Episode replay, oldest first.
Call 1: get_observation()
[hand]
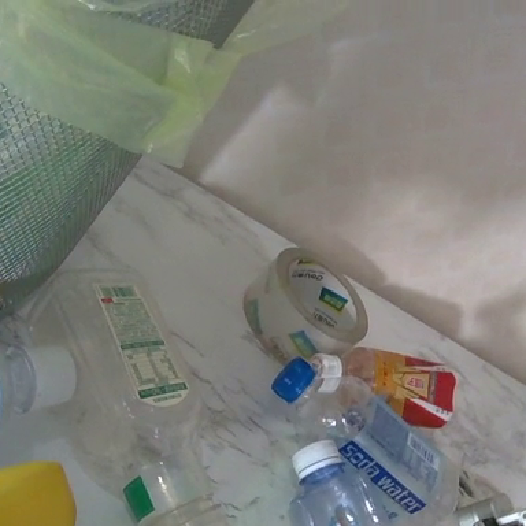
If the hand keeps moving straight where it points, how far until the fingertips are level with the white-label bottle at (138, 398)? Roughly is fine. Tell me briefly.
The white-label bottle at (138, 398) is 14 centimeters ahead.
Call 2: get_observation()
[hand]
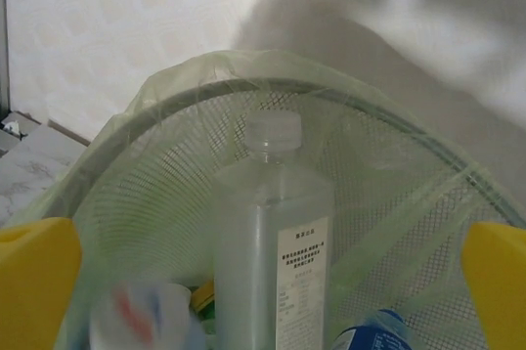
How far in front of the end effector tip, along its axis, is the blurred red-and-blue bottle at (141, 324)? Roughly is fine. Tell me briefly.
Approx. 5 centimeters.
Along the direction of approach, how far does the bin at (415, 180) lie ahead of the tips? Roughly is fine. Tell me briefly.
13 centimeters more.
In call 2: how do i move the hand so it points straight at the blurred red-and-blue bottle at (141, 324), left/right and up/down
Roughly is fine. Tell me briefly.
That's 7 centimeters left and 12 centimeters down.
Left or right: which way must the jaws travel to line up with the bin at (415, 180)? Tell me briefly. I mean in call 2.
Right for the bin at (415, 180).
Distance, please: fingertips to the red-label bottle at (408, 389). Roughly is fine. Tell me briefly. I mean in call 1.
35 centimeters in a straight line.
